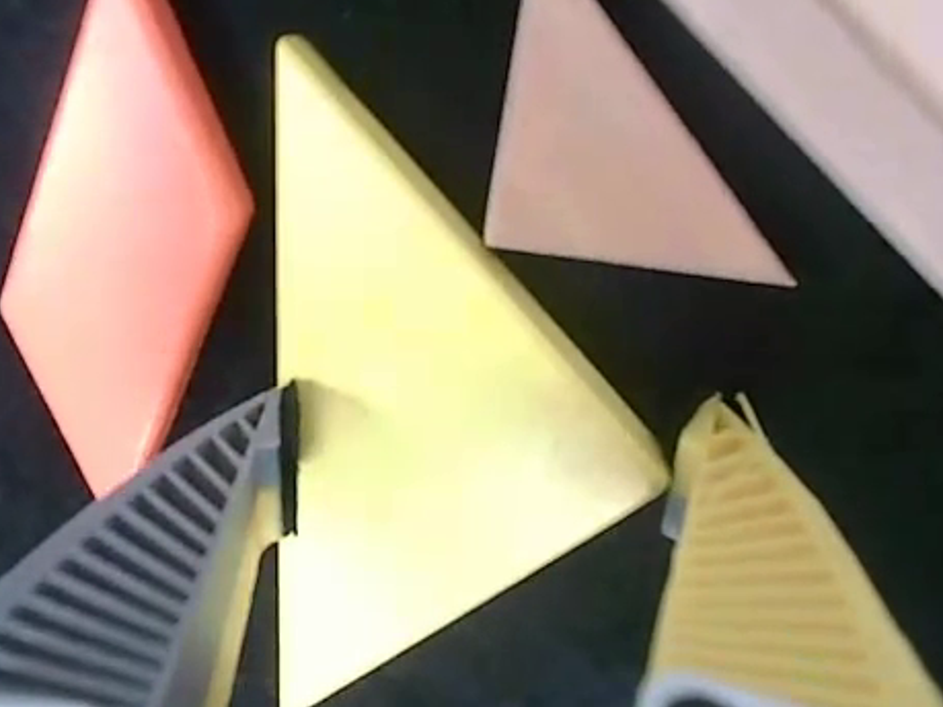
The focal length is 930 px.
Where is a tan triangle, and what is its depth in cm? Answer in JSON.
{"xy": [602, 175], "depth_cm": 9.9}
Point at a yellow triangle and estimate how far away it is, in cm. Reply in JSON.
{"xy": [471, 451], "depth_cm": 11.1}
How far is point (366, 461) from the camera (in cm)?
11.3
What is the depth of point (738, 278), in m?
0.103
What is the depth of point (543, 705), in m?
0.123
